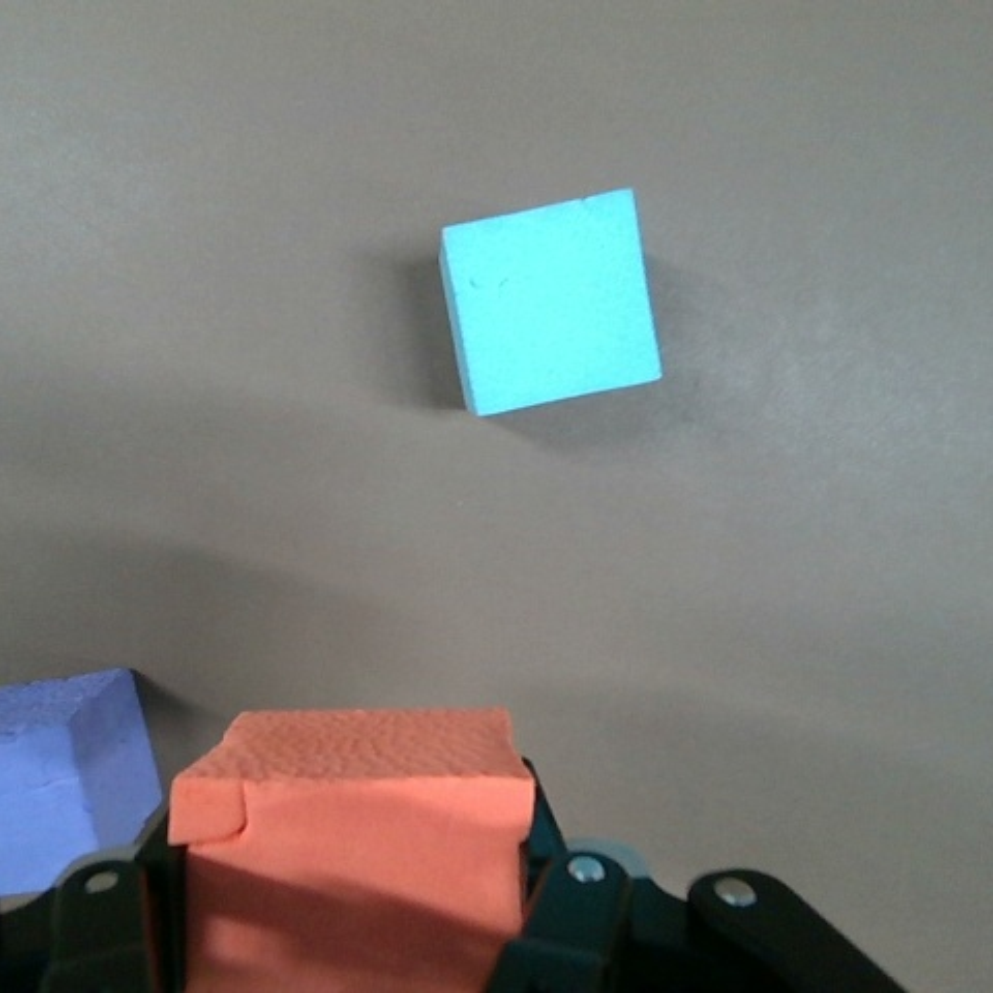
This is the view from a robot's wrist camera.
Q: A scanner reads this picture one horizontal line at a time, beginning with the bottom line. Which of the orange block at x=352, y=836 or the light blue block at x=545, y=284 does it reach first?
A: the orange block
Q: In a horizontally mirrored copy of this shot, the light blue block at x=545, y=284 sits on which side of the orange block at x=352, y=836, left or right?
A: left
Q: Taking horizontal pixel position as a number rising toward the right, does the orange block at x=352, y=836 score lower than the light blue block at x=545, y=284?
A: yes
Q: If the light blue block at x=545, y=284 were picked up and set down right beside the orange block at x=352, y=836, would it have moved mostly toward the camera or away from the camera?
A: toward the camera
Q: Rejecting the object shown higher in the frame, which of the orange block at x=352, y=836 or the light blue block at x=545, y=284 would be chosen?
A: the orange block
